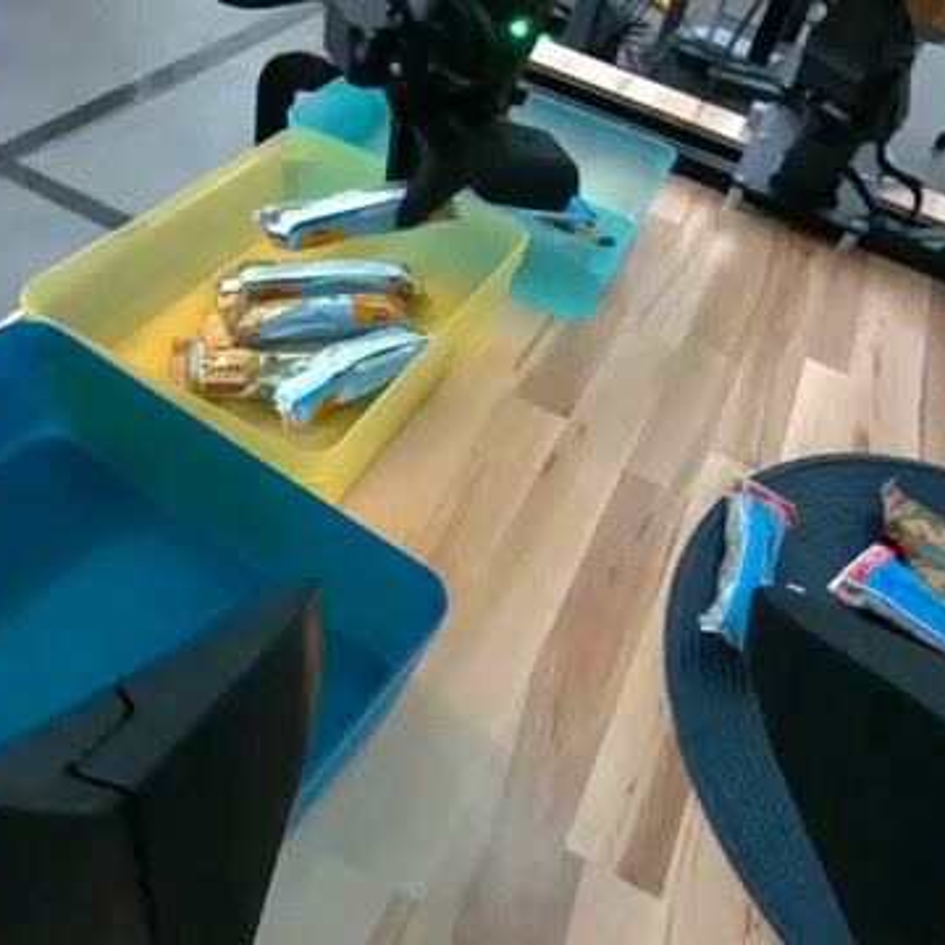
(1) In the left-right direction, how far is the yellow bin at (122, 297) from the fingers? Roughly is fine. Use a full sentence.
Solution: I need to move sideways to line up with the yellow bin, and the move is 21 cm left.
(2) At what distance from the camera does the yellow bin appear? Roughly is fine. Use a full sentence.
Solution: The camera is separated from the yellow bin by 48 cm.
